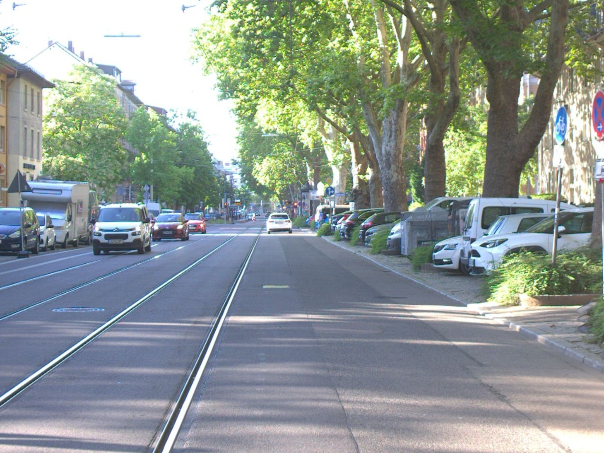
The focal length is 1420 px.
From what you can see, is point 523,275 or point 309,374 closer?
point 309,374

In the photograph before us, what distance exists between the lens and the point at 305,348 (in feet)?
50.9

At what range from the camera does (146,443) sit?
919 centimetres

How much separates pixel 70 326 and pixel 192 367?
504 cm

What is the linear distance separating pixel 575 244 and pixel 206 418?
16.6 meters

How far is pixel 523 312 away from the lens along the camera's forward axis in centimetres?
2156

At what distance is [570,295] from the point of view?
2199cm

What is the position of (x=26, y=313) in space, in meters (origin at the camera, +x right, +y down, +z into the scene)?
(-4.08, 1.27, 21.02)

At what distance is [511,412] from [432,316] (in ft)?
33.2

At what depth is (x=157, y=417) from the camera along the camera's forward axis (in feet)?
34.4

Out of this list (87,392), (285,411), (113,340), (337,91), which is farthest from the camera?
(337,91)

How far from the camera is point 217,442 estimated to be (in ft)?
30.3

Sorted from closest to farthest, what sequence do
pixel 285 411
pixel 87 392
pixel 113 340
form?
pixel 285 411 → pixel 87 392 → pixel 113 340

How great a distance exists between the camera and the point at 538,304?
2184 cm

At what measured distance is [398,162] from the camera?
206 ft

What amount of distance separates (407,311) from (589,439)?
12.3 meters

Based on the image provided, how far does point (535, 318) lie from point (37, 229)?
99.1 ft

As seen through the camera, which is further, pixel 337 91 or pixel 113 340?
pixel 337 91

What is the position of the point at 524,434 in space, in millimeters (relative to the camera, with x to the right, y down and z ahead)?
(1564, 1454, 9971)

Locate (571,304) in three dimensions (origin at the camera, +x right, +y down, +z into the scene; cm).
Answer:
(413, 119, 2174)

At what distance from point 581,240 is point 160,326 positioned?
33.5 feet

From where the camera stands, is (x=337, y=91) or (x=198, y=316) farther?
(x=337, y=91)

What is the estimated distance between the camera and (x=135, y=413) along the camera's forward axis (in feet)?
34.9
